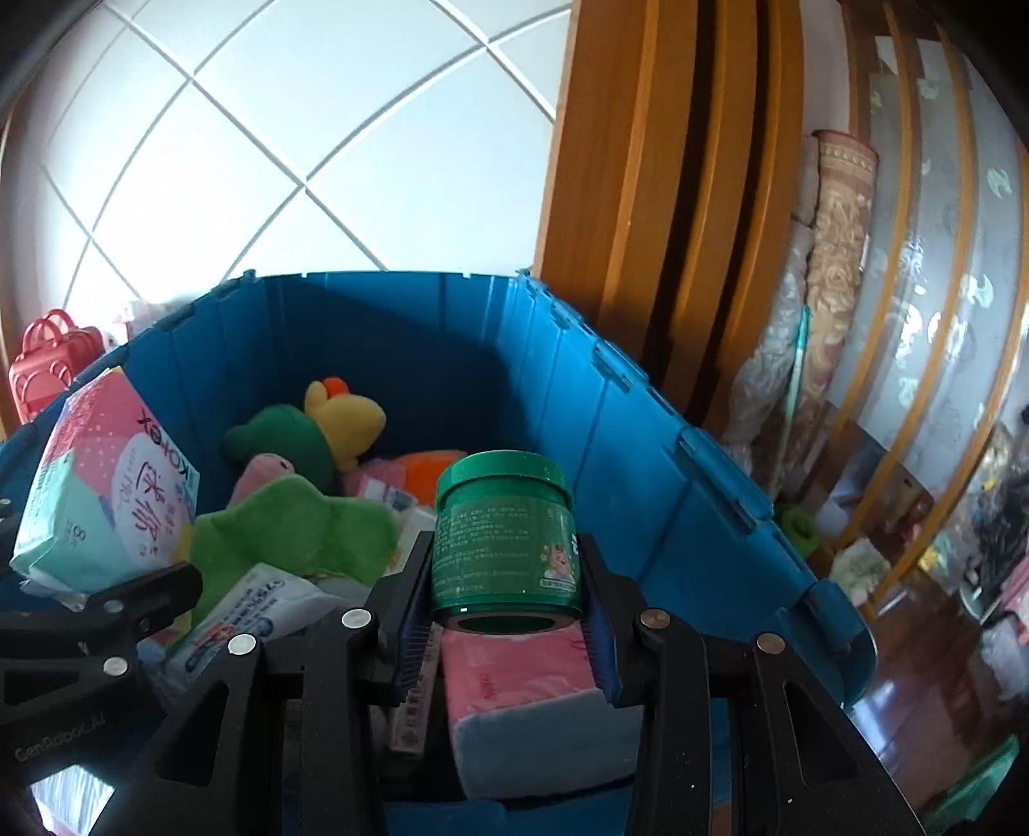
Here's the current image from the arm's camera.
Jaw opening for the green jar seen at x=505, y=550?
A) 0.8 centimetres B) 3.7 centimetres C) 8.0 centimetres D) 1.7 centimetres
B
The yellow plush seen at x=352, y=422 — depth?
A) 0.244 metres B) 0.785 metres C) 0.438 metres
C
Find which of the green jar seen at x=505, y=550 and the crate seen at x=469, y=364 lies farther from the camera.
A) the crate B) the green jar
A
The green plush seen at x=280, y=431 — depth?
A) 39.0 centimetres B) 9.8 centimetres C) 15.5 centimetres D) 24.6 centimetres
A
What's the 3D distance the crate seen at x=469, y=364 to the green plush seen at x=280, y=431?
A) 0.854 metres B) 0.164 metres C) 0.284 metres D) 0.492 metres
C
